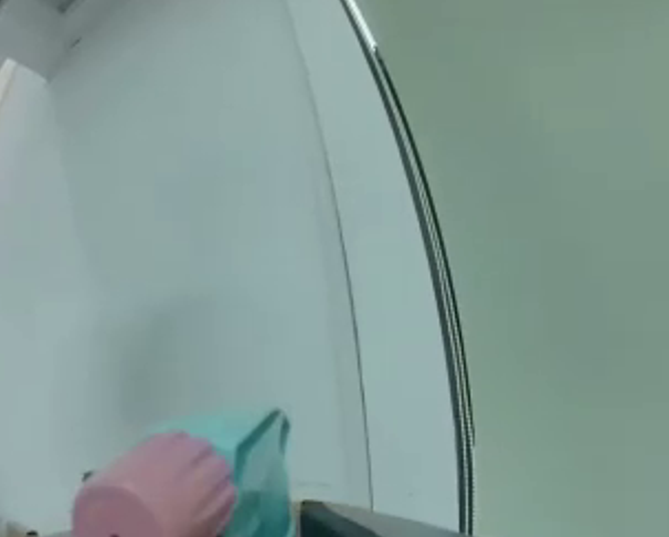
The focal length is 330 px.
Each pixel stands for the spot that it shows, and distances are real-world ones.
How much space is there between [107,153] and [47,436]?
789mm

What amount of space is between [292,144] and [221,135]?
0.16 metres

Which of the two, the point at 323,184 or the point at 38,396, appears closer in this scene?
the point at 323,184

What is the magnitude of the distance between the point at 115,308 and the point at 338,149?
1.732ft

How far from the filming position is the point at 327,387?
15.88 inches

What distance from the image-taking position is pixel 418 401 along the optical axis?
342mm

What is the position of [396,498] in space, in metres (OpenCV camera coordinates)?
(0.079, 0.245, 0.315)

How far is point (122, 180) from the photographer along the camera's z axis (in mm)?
690

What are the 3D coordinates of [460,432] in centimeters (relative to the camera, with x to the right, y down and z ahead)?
(14.7, 17.4, 34.2)

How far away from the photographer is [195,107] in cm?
65.4

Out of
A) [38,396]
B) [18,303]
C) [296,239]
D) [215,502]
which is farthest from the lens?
[18,303]

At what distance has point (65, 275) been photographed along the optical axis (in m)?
0.70

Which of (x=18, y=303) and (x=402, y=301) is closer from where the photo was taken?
(x=402, y=301)

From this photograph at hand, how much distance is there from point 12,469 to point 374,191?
133.0cm

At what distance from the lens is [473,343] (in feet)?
1.64

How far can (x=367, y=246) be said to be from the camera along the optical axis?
41.1 cm

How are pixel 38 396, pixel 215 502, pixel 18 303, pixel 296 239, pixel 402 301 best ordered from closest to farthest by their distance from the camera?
pixel 215 502
pixel 402 301
pixel 296 239
pixel 38 396
pixel 18 303

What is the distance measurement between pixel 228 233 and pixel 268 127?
0.649 feet

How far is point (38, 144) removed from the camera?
1.02 meters

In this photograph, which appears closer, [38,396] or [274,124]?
[274,124]

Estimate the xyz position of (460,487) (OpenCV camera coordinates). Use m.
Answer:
(0.147, 0.225, 0.311)

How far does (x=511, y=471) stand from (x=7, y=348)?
143.2 cm

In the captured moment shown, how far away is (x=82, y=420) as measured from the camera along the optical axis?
0.55 m
